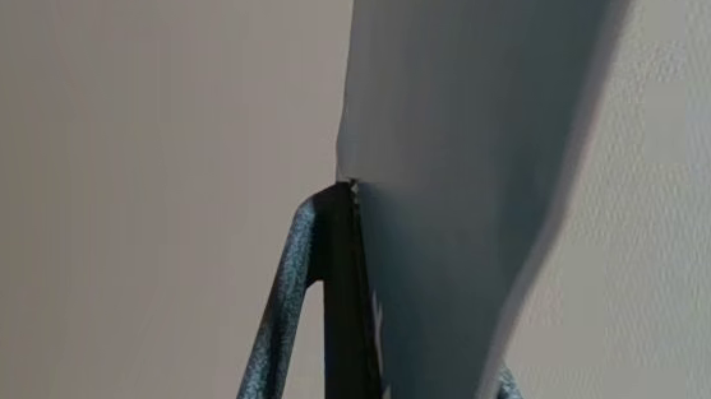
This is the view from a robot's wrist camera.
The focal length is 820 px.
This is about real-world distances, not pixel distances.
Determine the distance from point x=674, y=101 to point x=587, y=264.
approx. 47 mm
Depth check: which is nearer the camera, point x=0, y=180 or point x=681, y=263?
point x=681, y=263
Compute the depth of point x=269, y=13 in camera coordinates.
approx. 250 mm
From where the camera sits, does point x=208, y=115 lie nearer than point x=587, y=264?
no
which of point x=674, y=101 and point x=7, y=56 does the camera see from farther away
point x=7, y=56
